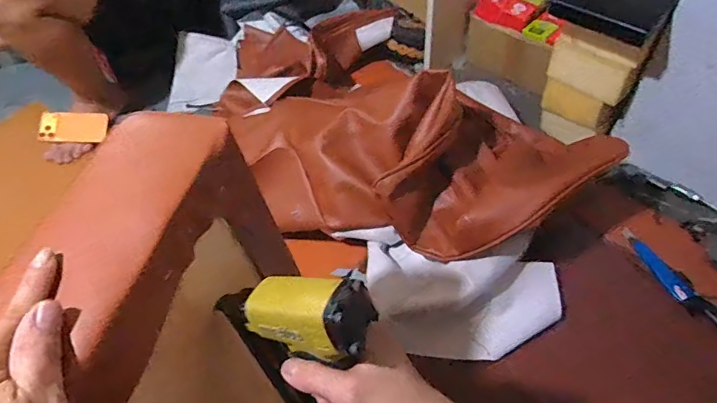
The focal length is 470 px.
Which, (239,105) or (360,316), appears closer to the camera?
(360,316)

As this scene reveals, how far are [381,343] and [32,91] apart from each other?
1360mm

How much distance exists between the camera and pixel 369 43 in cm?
118.2

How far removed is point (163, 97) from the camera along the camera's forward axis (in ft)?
4.08

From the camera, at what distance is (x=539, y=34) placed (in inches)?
41.01

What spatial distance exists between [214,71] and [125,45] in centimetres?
21.9

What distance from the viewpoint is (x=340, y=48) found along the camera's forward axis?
1159 mm

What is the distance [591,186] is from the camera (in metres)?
0.91

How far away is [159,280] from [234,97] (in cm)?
79.8

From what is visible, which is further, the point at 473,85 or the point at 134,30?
the point at 134,30

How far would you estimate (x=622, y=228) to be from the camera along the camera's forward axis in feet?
2.93

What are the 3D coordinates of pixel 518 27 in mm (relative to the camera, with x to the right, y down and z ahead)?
(364, -398, 1075)

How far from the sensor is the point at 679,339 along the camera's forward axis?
787mm

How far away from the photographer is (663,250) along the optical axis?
2.845 ft

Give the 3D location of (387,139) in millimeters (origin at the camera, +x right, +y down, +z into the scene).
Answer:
(52, -112, 838)

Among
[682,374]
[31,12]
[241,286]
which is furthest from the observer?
[31,12]

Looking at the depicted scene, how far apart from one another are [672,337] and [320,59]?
0.87 metres

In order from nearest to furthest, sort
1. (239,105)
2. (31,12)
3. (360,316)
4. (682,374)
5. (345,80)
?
(360,316) → (682,374) → (31,12) → (239,105) → (345,80)

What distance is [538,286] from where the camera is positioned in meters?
0.83

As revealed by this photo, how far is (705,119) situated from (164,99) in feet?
3.96

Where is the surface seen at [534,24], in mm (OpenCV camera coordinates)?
(389, -392, 1040)

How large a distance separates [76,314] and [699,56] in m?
0.94

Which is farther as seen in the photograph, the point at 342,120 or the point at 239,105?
the point at 239,105
